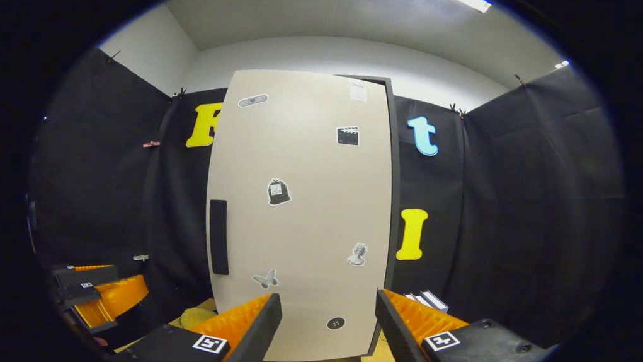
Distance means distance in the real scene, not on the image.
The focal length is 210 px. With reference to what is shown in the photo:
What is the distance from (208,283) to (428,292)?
0.892 metres

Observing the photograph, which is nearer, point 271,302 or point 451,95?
point 271,302

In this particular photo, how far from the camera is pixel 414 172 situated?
1047 mm

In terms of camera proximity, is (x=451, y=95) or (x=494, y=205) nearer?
(x=494, y=205)

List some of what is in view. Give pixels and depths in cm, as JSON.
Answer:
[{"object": "tall pale cabinet door", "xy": [304, 224], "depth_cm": 34.8}]

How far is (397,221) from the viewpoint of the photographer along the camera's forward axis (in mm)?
394

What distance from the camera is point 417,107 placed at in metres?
1.126

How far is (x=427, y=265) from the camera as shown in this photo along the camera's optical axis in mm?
972

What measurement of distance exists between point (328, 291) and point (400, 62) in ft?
5.488

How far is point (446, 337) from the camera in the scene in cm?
5.0

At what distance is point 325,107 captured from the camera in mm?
392

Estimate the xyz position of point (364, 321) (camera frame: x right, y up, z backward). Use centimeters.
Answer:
(10.0, -36.6, -35.3)

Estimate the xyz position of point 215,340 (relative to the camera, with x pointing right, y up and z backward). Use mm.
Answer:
(-50, -80, -54)

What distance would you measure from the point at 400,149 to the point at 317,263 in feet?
3.037

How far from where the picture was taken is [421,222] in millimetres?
1011

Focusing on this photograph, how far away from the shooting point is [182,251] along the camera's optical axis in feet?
2.039

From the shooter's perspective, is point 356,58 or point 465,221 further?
point 356,58

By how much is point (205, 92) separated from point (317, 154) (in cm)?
81.2
